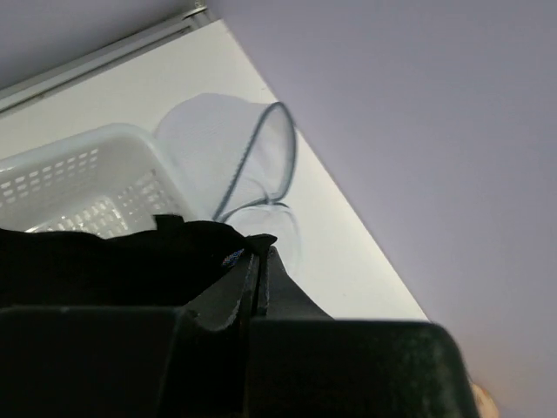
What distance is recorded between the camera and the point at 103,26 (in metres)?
0.424

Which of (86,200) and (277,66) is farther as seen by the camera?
(277,66)

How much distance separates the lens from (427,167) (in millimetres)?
524

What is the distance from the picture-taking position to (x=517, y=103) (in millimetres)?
404

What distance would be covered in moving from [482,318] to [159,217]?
2.091 feet

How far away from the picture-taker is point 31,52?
0.369 m

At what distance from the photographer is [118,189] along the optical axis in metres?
0.380

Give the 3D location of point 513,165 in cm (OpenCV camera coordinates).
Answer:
(31.6, -6.1, 45.0)

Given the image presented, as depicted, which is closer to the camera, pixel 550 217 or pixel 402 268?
pixel 550 217

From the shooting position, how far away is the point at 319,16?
0.472m

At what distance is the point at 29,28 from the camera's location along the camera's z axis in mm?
337

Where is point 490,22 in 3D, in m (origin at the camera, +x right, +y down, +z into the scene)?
(0.235, -0.208, 0.371)

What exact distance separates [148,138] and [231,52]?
299 millimetres

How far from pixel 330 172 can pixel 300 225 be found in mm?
133

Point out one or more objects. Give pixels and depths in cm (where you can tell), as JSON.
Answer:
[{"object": "side wall", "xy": [400, 131], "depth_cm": 51.1}, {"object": "bra", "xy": [122, 257]}]

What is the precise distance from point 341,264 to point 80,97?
47.3 centimetres

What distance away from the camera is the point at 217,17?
1.837 feet

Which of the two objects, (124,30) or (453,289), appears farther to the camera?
(453,289)
